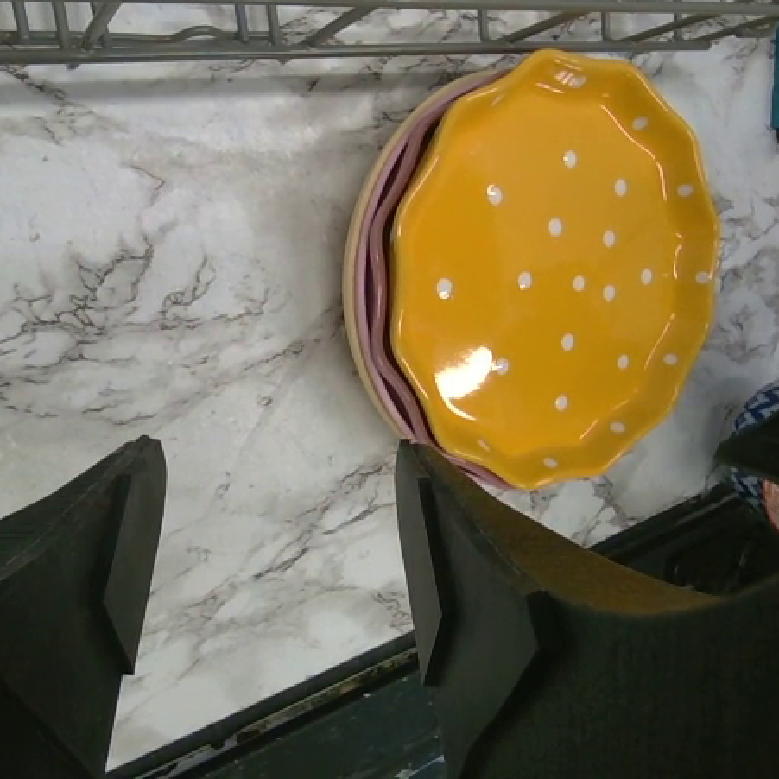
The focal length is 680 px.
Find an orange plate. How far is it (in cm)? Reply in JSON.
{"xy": [555, 235], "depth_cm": 31.7}
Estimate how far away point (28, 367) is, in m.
0.259
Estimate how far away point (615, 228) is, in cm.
33.2
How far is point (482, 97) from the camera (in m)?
0.273
